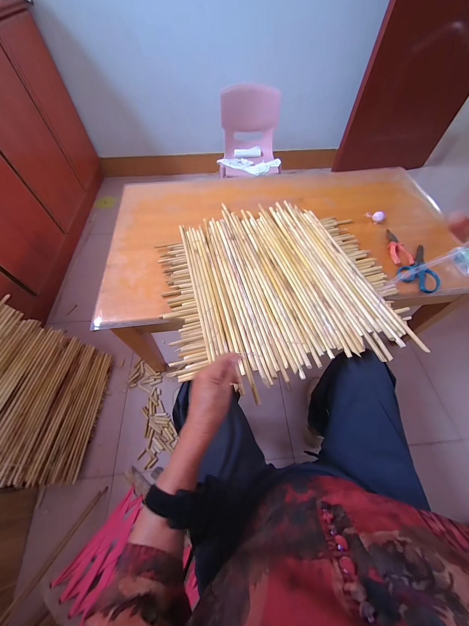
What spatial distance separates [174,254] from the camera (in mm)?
622

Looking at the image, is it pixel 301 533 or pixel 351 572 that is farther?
pixel 301 533

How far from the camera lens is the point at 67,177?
1.146m

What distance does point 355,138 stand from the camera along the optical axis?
1.267 m

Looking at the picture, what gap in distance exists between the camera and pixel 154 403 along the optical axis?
2.729 feet

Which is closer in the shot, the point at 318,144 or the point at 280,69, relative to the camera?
the point at 280,69

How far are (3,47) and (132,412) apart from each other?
54.52 inches

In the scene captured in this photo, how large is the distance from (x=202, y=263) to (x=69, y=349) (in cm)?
58.1

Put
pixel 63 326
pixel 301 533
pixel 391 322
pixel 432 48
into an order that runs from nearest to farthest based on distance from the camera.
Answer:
pixel 301 533 < pixel 391 322 < pixel 63 326 < pixel 432 48

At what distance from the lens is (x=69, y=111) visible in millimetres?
1225

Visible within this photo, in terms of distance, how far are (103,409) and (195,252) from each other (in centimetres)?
66.7

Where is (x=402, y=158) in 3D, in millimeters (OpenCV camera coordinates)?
(1023, -935, 1366)

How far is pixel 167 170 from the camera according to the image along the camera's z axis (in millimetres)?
1592

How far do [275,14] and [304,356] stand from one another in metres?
1.730

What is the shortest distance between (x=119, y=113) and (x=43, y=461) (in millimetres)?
1750

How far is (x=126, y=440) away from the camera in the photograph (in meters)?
0.779

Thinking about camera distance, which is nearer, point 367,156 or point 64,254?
point 64,254

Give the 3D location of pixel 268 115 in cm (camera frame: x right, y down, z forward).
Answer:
(16.8, -97.7, 111.4)

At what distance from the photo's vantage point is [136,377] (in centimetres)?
88.1

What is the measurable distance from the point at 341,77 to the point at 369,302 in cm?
144.3

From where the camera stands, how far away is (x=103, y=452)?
757 mm

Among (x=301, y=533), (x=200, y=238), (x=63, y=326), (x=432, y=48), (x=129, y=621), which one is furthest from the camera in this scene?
(x=432, y=48)

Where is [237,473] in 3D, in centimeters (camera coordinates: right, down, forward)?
(0.6, 27.8, 39.3)
